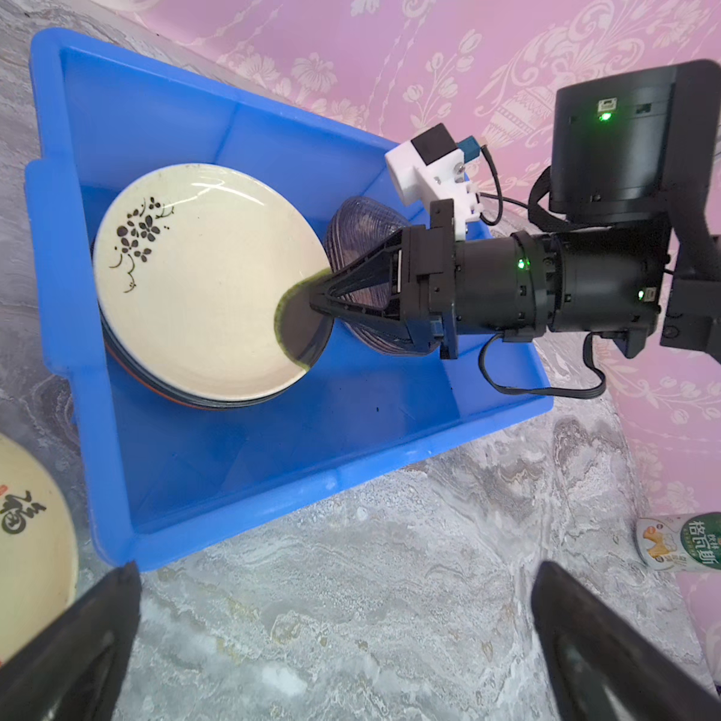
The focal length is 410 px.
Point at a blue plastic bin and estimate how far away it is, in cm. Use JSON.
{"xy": [190, 476], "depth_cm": 25.5}
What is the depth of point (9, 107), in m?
0.272
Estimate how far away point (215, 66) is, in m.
0.416
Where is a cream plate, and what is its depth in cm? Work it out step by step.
Pixel: (202, 249)
Opposite edges: (181, 391), (230, 169)
Span in pixels = √((230 − 181)² + (391 − 169)²) = 227 px
Actual span ≈ 15.4 cm
Depth = focal length × actual span / span in pixels = 410 × 15.4 / 227 = 27.8 cm
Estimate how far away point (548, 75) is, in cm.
49.8
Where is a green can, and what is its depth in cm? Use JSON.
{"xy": [699, 542], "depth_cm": 50.3}
